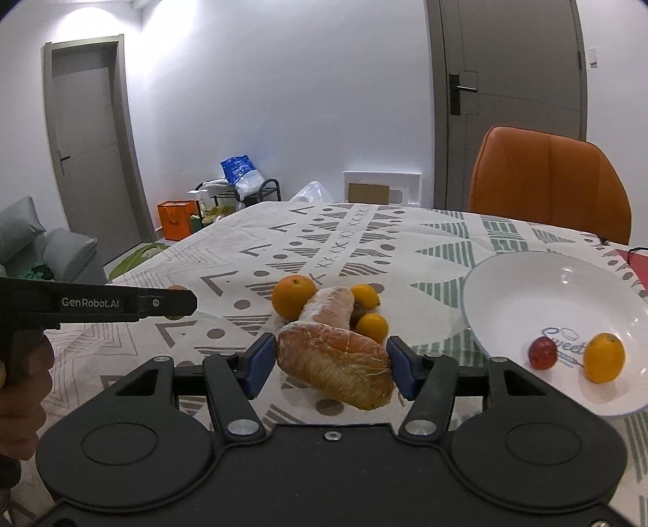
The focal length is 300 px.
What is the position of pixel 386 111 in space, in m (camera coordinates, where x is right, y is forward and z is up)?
(0.301, 1.506, 0.868)

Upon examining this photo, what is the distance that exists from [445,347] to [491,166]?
0.546m

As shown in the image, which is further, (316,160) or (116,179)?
(116,179)

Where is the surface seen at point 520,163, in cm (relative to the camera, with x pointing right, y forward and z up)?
(45.1, 59.5, 25.2)

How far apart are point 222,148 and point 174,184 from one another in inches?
26.82

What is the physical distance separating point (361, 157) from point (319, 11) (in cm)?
97.9

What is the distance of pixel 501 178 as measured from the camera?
595 mm

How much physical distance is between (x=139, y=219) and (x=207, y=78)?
144.5 cm

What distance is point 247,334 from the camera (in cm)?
25.9

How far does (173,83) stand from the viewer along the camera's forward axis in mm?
1859

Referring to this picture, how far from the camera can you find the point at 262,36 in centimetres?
148.8

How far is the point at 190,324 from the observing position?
27.2 cm

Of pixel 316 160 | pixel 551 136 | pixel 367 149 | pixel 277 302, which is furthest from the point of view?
pixel 316 160

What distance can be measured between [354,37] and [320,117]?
1.788ft

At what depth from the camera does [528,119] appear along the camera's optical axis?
1.210 meters

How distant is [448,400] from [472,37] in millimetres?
1767

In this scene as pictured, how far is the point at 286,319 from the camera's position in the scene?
26.6 cm

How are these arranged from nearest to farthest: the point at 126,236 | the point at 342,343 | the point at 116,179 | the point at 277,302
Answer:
the point at 342,343
the point at 277,302
the point at 116,179
the point at 126,236

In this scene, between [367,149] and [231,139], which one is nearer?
[367,149]

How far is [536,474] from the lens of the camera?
0.035m

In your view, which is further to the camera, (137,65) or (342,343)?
(137,65)

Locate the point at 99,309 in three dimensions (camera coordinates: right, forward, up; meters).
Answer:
(-0.115, 0.116, -0.021)

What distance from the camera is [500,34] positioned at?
3.401 ft
